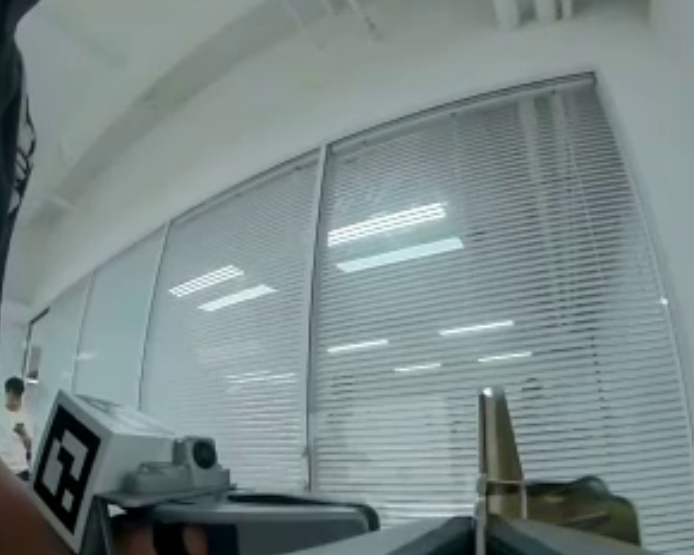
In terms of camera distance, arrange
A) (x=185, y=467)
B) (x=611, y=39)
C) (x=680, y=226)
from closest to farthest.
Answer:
(x=185, y=467), (x=680, y=226), (x=611, y=39)

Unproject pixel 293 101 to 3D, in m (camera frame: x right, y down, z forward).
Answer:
(-0.292, -0.852, 1.794)

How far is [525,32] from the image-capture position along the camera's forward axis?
1197 millimetres

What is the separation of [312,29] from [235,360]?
73.19 inches

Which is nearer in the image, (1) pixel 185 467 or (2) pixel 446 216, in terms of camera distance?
(1) pixel 185 467

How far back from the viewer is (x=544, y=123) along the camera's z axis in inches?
40.21

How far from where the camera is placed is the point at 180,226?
1.97 meters

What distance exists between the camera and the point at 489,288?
0.94 m

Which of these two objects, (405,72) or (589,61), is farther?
(405,72)

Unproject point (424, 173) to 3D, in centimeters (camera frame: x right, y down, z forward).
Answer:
(24.6, -35.4, 119.9)

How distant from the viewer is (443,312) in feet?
3.23

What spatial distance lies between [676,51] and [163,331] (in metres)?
2.35

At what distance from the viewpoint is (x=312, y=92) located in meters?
1.74

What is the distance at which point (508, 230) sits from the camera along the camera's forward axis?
96.2 cm

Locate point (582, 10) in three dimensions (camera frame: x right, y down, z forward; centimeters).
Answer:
(82.8, -112.7, 110.0)

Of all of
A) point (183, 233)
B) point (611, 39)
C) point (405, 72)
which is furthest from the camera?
point (183, 233)

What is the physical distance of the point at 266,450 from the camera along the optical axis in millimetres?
1159

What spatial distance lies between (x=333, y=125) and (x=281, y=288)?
71.1 centimetres

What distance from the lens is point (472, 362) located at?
89.0cm

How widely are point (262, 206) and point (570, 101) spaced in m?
1.25

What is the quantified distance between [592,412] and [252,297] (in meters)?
1.22

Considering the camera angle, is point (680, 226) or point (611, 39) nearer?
point (680, 226)

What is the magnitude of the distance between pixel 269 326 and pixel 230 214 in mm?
651
